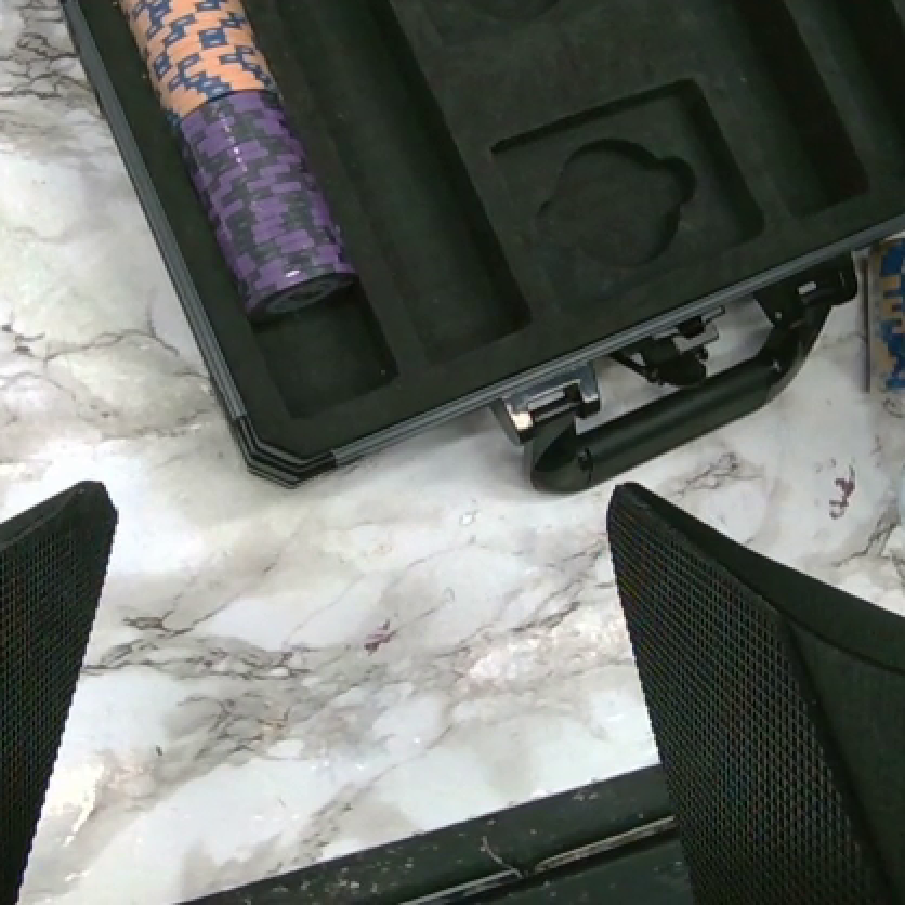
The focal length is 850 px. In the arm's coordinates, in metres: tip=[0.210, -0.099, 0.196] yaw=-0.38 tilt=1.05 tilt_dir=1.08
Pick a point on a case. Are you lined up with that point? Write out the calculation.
Case: at (602, 102)
Where the gripper would land if it went straight down: (289, 523)
Offset right in the image: about 0.110 m
Offset up in the image: about 0.155 m
Image right, in the arm's axes = (cos(yaw), sin(yaw)) = (cos(-0.38), sin(-0.38)) = (0.929, -0.371)
Image up, in the arm's axes = (-sin(yaw), cos(yaw)) = (0.371, 0.929)
Move = offset right * image right + offset up * image up = 0.110 * (0.929, -0.371) + 0.155 * (0.371, 0.929) = (0.160, 0.103) m
Target = tip + move = (0.210, -0.099) + (0.160, 0.103) = (0.370, 0.004) m
Distance to move = sqrt(0.160^2 + 0.103^2) = 0.190 m
Lined up (within 0.02 m)? 0.190 >= 0.02, so no
